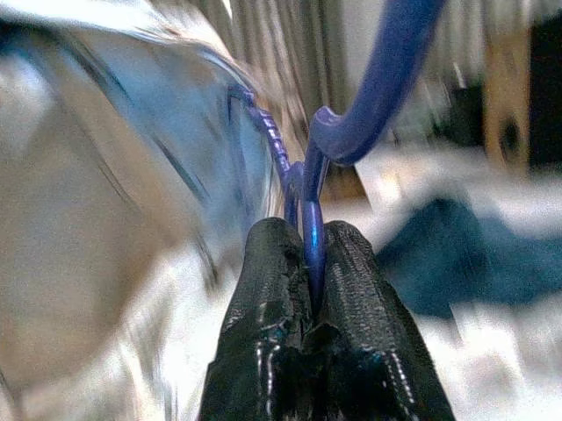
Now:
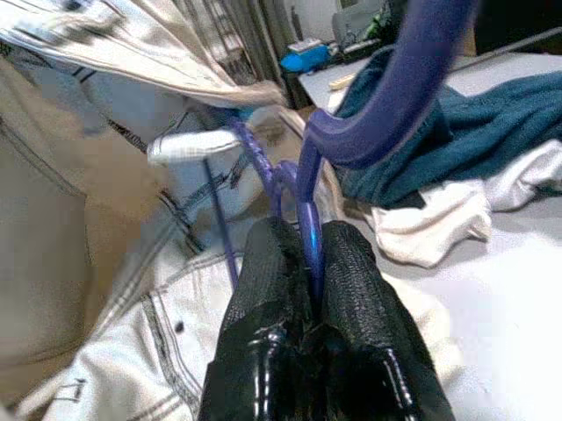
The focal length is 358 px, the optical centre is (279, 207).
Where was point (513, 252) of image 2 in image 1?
[539, 405]
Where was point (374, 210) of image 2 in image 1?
hidden
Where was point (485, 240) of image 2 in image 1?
[514, 388]
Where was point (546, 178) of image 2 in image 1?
out of view
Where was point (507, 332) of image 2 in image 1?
out of view
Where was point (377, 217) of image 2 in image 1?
hidden
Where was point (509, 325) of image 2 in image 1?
out of view
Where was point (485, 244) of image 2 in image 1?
[512, 388]
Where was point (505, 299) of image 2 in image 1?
out of view
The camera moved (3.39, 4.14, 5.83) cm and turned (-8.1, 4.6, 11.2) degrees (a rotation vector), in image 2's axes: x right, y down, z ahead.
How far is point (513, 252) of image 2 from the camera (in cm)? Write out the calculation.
Same point in image 1: (539, 405)
Lens distortion: small
With the camera's turn undone = (539, 405) rotated by (8.1, -4.6, -11.2) degrees = (510, 291)
Disparity in y = 291 - 252 = 39 px
Pixels from centre = 291 - 207 = 84 px
Depth = (focal length · move down - pixels from centre · move ahead) / disparity = (358 · 4.14 - 84 · 5.83) / 39 = (1482.12 - 489.72) / 39 = 992.4 / 39 = 25.4 cm
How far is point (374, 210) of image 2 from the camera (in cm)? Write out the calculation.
Same point in image 1: hidden, so can't triangulate
Estimated depth ≈ 31.6 cm
